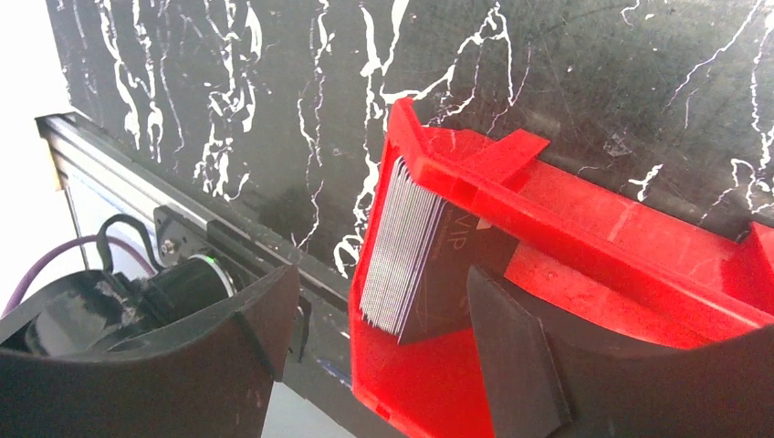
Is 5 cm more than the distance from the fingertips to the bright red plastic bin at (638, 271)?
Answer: no
